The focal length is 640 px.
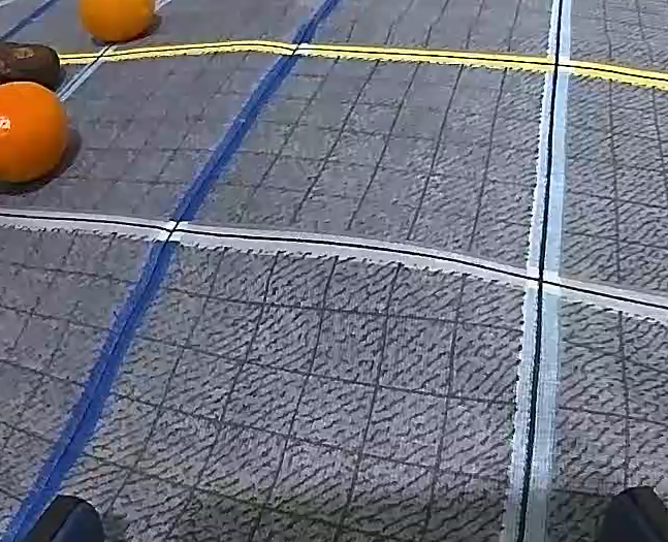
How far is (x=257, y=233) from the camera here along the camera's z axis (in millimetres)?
177

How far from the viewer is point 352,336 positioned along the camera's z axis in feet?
0.484

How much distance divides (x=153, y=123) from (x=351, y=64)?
78 mm

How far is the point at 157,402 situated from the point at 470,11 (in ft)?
0.689

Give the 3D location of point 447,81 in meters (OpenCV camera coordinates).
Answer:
(0.040, -0.069, 0.219)

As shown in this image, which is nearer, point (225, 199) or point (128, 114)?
point (225, 199)

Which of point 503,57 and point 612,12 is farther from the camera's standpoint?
point 612,12

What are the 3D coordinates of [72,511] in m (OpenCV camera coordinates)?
(-0.045, 0.040, 0.096)

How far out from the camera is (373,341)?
0.480ft

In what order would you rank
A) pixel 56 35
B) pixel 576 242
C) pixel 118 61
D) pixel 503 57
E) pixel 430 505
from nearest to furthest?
pixel 430 505, pixel 576 242, pixel 503 57, pixel 118 61, pixel 56 35

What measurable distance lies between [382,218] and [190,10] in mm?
197

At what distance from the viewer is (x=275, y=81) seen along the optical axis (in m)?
0.235

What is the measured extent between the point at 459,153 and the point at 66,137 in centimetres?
14.0

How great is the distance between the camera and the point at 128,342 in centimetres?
15.7

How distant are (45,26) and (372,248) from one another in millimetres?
286

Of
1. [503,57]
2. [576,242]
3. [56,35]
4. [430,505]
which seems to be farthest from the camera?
[56,35]

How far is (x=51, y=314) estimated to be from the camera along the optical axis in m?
0.168

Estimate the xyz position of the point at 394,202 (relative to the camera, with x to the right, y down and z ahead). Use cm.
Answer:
(1.7, -1.9, 17.7)

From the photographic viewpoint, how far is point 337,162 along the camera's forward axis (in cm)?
19.4

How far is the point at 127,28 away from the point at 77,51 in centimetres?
3.6

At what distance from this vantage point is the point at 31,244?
191 millimetres

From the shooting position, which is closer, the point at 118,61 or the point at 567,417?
the point at 567,417

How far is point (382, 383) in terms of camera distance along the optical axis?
0.138 m
